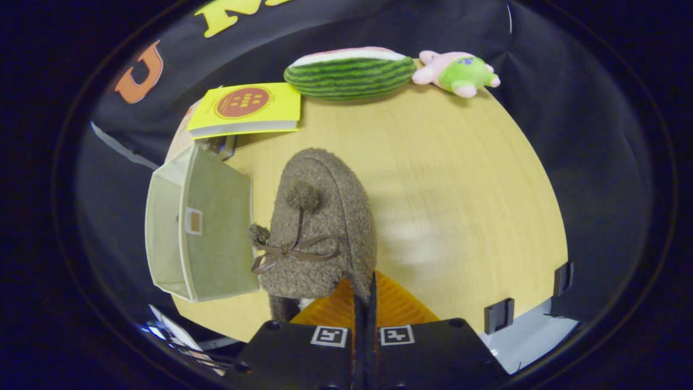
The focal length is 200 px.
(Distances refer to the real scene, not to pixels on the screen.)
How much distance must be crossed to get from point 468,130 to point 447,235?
260 mm

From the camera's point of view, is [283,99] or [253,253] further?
[283,99]

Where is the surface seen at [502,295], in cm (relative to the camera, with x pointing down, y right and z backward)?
(19.6, 26.3, -21.1)

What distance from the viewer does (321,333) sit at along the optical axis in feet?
0.204

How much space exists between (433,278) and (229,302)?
40.9 cm

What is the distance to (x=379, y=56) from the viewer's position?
0.290 m

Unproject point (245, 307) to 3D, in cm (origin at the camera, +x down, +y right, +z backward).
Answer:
(25.4, -21.3, -29.6)

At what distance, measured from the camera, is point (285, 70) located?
0.367 metres

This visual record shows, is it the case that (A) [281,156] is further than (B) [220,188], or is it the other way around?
(A) [281,156]

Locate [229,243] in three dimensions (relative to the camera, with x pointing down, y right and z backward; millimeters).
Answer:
(89, -198, -277)

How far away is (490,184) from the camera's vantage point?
0.949 ft

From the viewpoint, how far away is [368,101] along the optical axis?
1.349 ft

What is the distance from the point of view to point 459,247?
10.41 inches

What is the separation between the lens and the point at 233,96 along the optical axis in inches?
14.58

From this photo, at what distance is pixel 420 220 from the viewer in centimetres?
29.3

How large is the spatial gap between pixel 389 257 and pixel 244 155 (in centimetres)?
40.9

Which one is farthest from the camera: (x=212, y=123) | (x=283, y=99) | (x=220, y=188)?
(x=283, y=99)

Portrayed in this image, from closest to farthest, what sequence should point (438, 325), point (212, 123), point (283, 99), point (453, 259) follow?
1. point (438, 325)
2. point (453, 259)
3. point (212, 123)
4. point (283, 99)

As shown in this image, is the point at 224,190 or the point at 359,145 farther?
the point at 359,145

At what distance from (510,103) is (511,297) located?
92.3 centimetres

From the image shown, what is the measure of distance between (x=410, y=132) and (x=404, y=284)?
12.50 inches

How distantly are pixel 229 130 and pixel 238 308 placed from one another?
431mm

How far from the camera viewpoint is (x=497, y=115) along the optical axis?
339 mm
